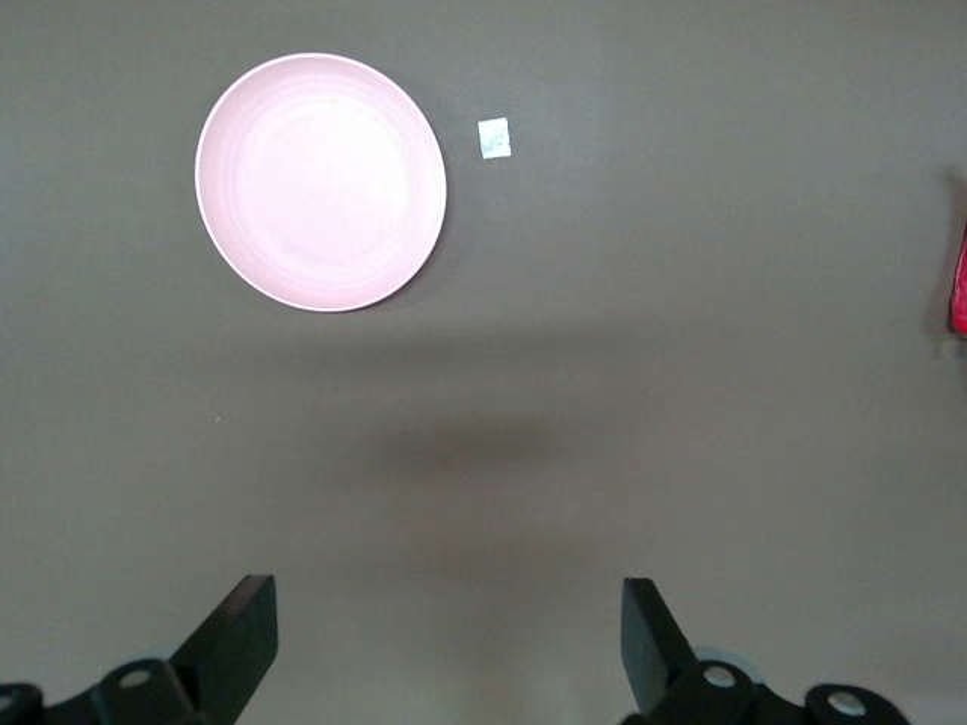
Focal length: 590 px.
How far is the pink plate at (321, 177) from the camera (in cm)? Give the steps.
True size ≈ 19.9 cm
Opposite edges: (320, 55), (320, 310)
Size in pixels = 310 - 55 = 255 px
Depth = focal length · true size / size in pixels = 590 · 19.9 / 255 = 46.0 cm
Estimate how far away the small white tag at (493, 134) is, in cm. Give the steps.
True size ≈ 3.1 cm
Opposite edges: (492, 119), (496, 158)
Size in pixels = √((496 - 492)² + (158 - 119)²) = 39 px
Depth = focal length · true size / size in pixels = 590 · 3.1 / 39 = 46.9 cm
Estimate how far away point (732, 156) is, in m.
0.49
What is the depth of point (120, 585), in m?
0.57
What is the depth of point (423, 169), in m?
0.48
